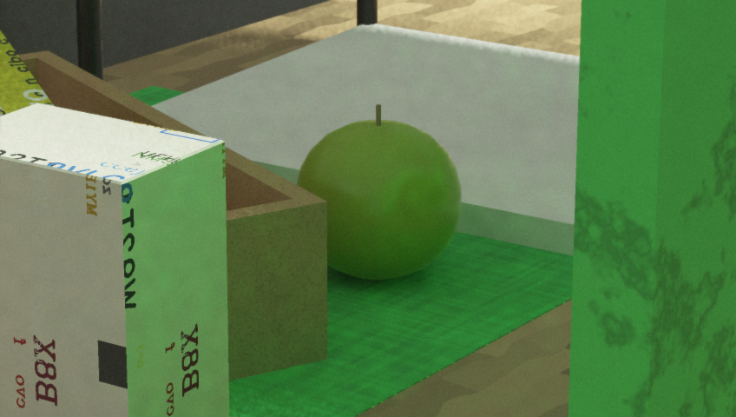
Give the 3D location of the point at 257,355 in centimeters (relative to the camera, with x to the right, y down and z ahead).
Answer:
(-4.9, 6.5, 109.3)

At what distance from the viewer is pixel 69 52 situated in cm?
187.1

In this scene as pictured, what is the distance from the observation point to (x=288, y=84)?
4.872ft

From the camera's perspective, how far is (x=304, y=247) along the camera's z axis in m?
1.090

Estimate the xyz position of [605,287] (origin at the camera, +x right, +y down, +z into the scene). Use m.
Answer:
(0.050, 0.017, 0.523)

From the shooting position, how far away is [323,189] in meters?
1.179

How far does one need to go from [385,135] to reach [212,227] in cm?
28.9

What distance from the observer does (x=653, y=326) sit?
1.703 feet

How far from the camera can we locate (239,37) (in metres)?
1.658

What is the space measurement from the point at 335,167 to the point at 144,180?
316mm

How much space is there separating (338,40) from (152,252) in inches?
28.26

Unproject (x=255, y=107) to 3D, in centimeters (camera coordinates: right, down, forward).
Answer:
(-6.6, -5.9, 143.9)

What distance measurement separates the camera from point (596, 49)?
1.671ft

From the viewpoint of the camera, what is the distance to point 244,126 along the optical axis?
1.402 metres

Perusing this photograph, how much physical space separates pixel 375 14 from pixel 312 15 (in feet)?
0.342

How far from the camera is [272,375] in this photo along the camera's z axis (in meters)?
1.095

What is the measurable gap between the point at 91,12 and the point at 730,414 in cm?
86.0

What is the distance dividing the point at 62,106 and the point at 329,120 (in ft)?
0.591
